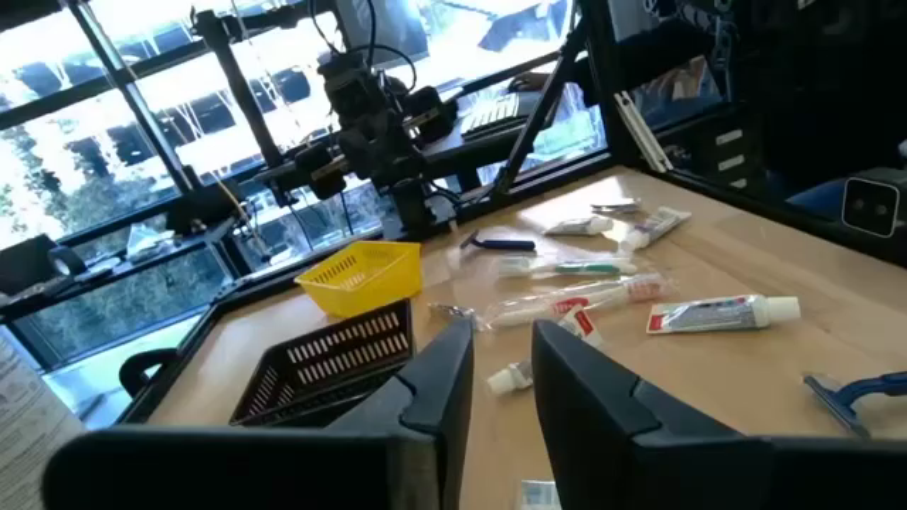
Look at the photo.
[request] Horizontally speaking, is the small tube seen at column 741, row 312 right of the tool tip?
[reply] Yes.
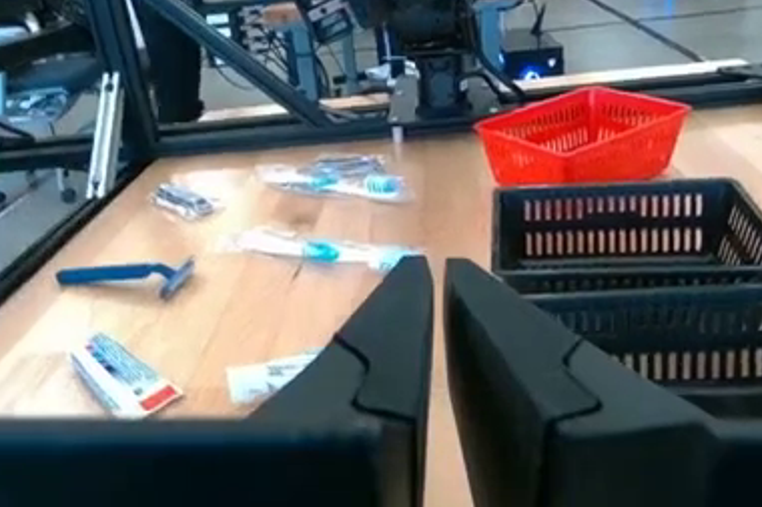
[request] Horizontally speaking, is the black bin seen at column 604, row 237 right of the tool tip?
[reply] Yes.
